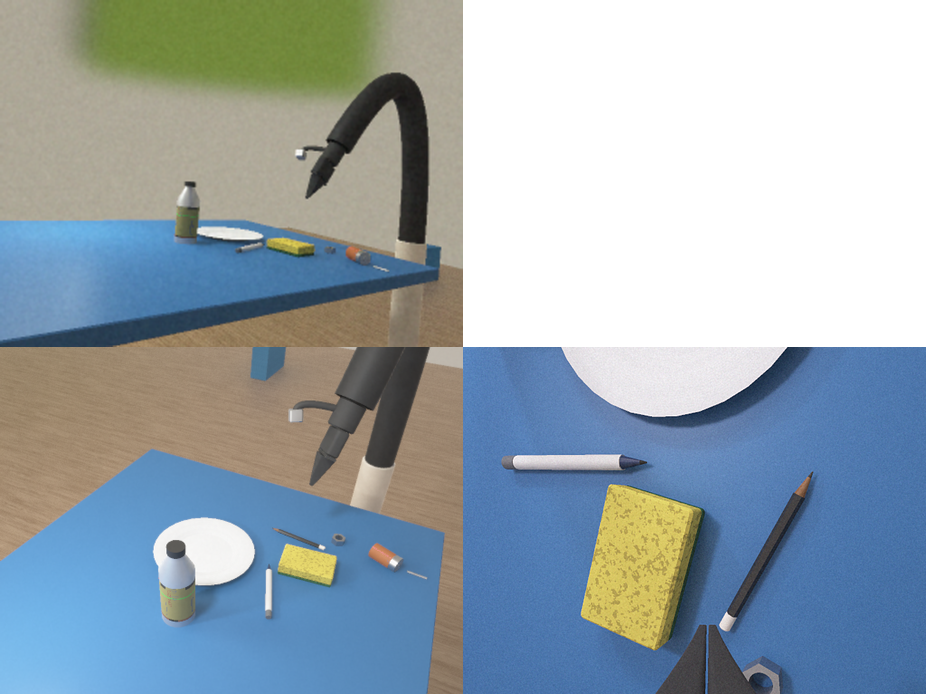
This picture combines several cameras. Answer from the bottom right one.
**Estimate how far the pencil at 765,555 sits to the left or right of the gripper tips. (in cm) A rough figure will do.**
right by 4

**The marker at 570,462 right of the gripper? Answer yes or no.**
No.

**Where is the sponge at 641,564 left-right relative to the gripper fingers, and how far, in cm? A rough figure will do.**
left by 5

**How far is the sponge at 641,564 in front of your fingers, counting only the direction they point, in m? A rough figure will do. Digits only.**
0.13

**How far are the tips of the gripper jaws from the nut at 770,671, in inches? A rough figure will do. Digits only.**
6

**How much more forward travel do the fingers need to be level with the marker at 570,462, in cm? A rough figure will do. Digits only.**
19

